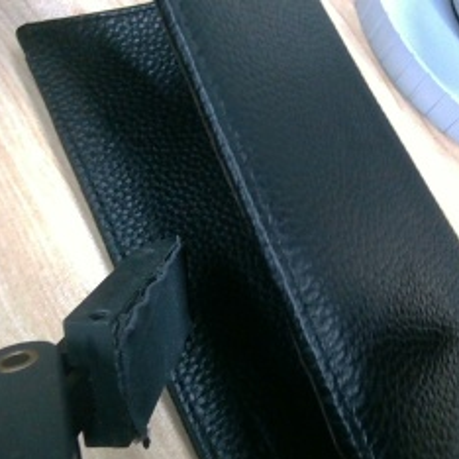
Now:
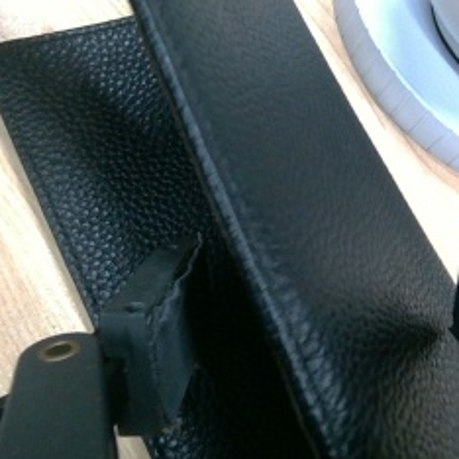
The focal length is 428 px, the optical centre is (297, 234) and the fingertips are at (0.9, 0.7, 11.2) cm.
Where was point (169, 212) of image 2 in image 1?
[198, 185]
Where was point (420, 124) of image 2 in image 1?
[438, 106]
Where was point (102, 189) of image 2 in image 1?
[135, 161]
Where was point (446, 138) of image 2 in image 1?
out of view
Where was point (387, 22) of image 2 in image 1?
[406, 5]
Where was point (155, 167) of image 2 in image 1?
[184, 142]
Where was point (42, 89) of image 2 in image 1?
[77, 66]
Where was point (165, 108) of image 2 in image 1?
[187, 88]
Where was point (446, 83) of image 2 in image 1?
out of view
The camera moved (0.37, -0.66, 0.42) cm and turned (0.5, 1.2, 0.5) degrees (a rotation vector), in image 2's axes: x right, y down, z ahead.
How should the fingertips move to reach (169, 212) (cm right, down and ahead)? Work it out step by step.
In image 1: (198, 185)
Lens distortion: small
Without the rotation = (198, 185) rotated by (-0.5, -1.2, -0.5) degrees = (188, 189)
Shift in y = 189 - 212 = -23 px
Pixels from centre = 189 - 234 = -45 px
Depth = (focal length * move down - pixels from centre * move ahead) / shift = (428 * (-0.66) - (-45) * 0.42) / (-23) = (-282.48 - (-18.9)) / (-23) = -263.58 / (-23) = 11.5 cm
Right of the camera = (x - centre x) * depth / focal length = (169 - 297) * 11.5 / 428 = -3.4 cm
Down from the camera = (y - centre y) * depth / focal length = (212 - 234) * 11.5 / 428 = -0.6 cm
Offset = (right, down, depth) - fingertips = (-3.4, -0.6, 11.5) - (0.9, 0.7, 11.2) = (-4.3, -1.3, 0.3) cm
Between the fingers? maybe
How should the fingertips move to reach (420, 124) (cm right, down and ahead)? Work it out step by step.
In image 1: (438, 106)
Lens distortion: small
Without the rotation = (438, 106) rotated by (-0.5, -1.2, -0.5) degrees = (427, 110)
Shift in y = 110 - 124 = -14 px
Pixels from centre = 110 - 234 = -124 px
Depth = (focal length * move down - pixels from centre * move ahead) / shift = (428 * (-0.66) - (-124) * 0.42) / (-14) = (-282.48 - (-52.08)) / (-14) = -230.4 / (-14) = 16.5 cm
Right of the camera = (x - centre x) * depth / focal length = (420 - 297) * 16.5 / 428 = 4.7 cm
Down from the camera = (y - centre y) * depth / focal length = (124 - 234) * 16.5 / 428 = -4.2 cm
Offset = (right, down, depth) - fingertips = (4.7, -4.2, 16.5) - (0.9, 0.7, 11.2) = (3.8, -4.9, 5.3) cm
Between the fingers? no
